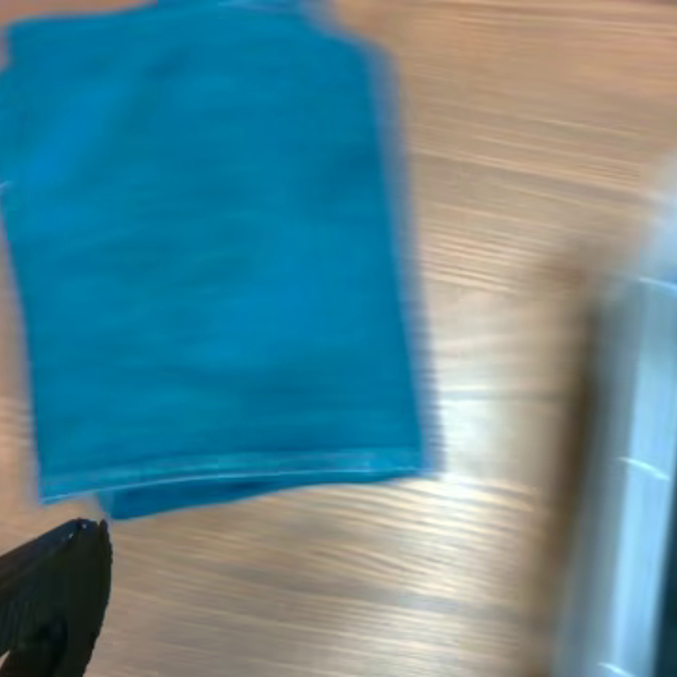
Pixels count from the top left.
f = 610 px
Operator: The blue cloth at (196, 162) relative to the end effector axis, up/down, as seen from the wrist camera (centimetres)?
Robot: up 1.1cm
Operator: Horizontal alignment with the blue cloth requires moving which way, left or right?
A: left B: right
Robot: A
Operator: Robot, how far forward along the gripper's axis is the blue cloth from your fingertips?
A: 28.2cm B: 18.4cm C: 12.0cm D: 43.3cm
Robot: A
